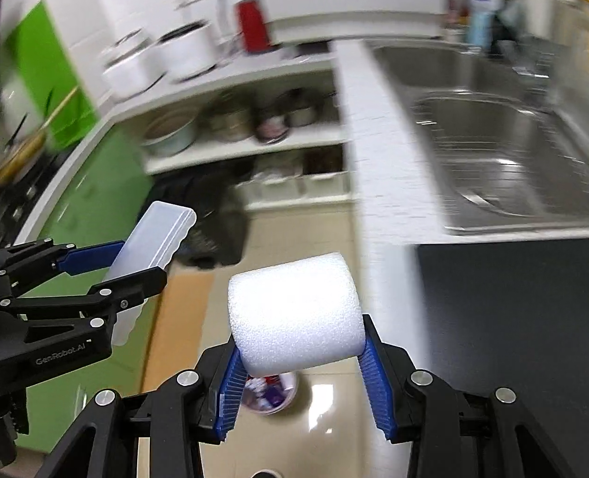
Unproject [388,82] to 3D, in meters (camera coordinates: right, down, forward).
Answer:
(0.182, -0.313, 0.487)

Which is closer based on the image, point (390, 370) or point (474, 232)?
point (390, 370)

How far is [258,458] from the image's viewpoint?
796mm

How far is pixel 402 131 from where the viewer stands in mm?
375

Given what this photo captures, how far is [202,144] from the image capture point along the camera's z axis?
1250mm

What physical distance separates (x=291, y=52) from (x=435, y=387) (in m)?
1.01

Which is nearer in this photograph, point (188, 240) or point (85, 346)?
point (85, 346)

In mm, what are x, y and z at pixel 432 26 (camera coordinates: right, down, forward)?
(424, -683, 645)

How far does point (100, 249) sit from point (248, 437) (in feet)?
3.20

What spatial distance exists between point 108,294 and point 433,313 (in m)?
0.24

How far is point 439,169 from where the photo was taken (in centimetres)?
32.4

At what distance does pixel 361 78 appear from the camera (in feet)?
1.69

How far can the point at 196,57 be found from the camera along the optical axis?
2.803 feet

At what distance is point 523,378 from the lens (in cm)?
15.8

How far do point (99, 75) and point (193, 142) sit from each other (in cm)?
59.0

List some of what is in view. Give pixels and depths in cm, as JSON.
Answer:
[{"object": "white foam roll", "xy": [296, 309], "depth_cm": 9.5}, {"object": "small round bin", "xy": [272, 396], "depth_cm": 86.9}]

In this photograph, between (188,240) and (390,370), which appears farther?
(188,240)

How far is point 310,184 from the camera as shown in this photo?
4.274ft
